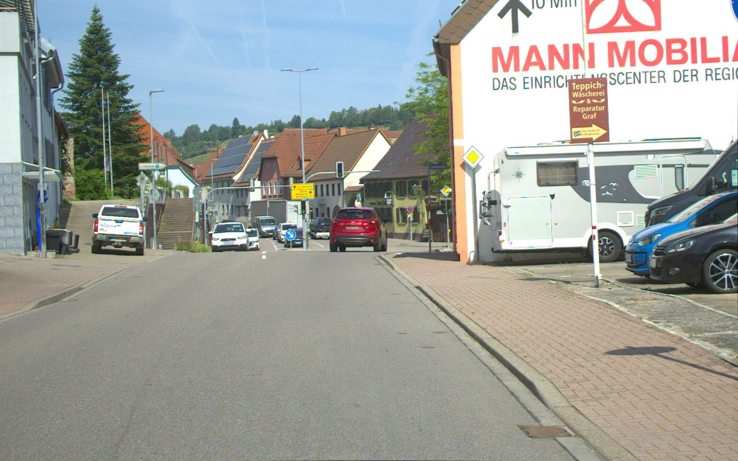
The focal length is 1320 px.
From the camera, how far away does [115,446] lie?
28.3 ft

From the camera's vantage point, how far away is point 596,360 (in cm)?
1218

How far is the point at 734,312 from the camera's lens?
15.8 metres

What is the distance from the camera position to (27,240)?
124ft

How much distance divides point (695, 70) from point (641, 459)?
25995 mm

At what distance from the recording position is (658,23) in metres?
32.8

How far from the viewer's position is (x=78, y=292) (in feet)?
83.0

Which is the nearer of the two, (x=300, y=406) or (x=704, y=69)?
(x=300, y=406)

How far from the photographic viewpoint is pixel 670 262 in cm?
1895

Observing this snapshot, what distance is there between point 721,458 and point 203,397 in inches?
177

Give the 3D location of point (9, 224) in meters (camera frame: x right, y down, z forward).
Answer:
(-10.37, -0.02, 38.19)

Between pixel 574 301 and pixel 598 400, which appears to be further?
pixel 574 301

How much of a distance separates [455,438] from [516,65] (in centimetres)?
2552

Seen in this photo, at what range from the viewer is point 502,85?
33.2 metres

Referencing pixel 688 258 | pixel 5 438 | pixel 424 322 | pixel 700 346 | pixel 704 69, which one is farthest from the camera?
pixel 704 69

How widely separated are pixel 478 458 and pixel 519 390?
3.13m

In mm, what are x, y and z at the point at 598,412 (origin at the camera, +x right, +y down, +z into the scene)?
(1725, 1379, 9802)

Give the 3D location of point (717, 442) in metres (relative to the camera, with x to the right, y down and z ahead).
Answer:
(2.25, 1.38, 8.45)

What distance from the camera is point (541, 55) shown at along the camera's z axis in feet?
110

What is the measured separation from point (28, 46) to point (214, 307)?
66.0ft

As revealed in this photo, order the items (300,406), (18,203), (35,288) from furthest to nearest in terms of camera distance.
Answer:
(18,203), (35,288), (300,406)

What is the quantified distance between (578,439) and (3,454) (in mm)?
3783

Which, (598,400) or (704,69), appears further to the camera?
(704,69)
